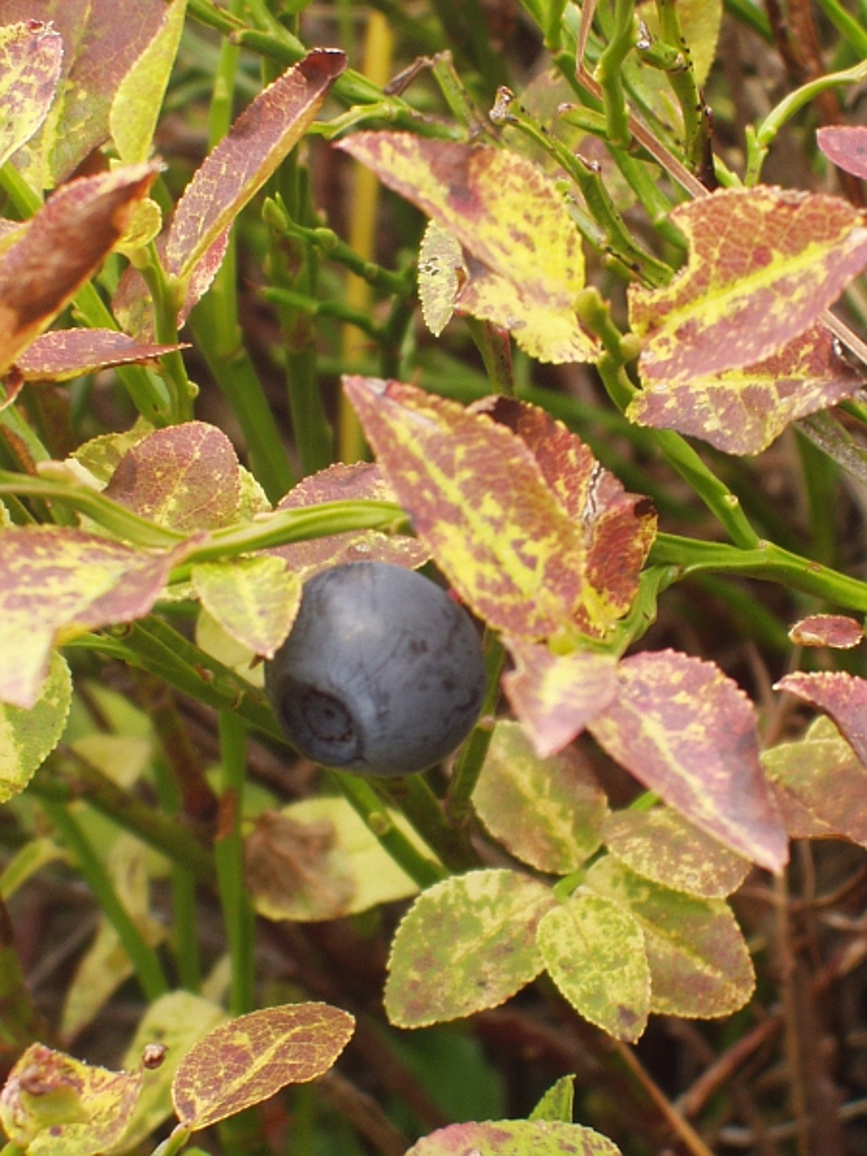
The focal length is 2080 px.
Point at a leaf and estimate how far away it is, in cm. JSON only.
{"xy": [494, 232], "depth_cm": 7.2}
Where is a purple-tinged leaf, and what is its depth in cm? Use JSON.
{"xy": [476, 505], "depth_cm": 6.8}
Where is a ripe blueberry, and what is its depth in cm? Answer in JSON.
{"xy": [376, 671], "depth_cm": 7.4}
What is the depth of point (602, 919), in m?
0.091
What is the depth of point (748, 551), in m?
0.084
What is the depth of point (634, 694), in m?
0.069
